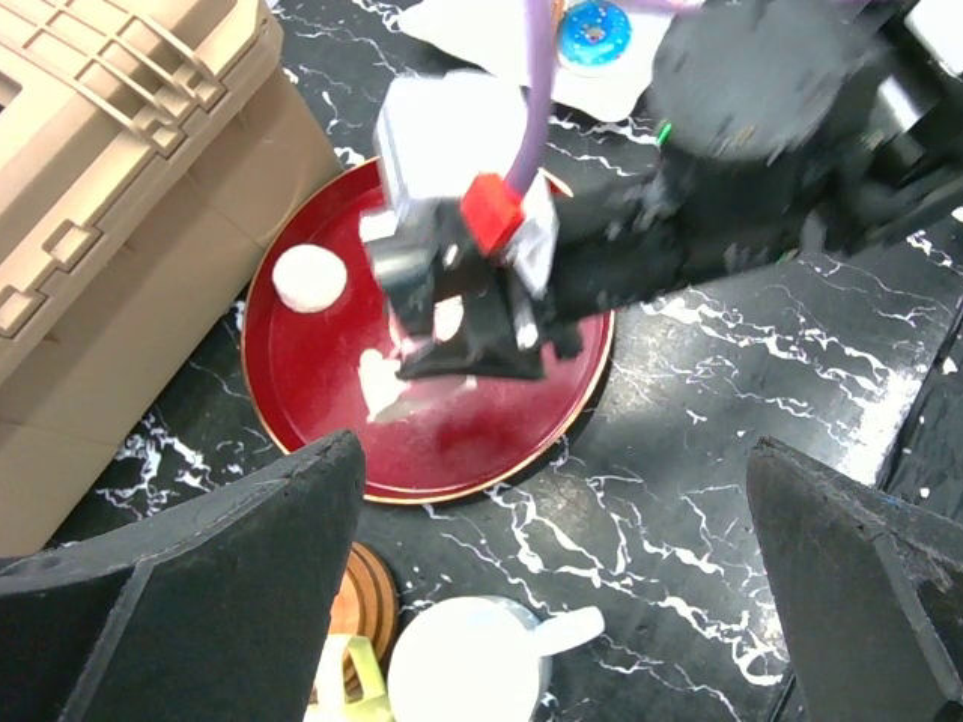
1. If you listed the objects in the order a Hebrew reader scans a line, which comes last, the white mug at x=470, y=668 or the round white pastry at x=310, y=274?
The round white pastry
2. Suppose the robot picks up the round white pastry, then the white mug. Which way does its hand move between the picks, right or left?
Right
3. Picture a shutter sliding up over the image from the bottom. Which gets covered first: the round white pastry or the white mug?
The white mug
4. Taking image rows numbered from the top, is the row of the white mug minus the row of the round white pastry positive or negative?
Positive
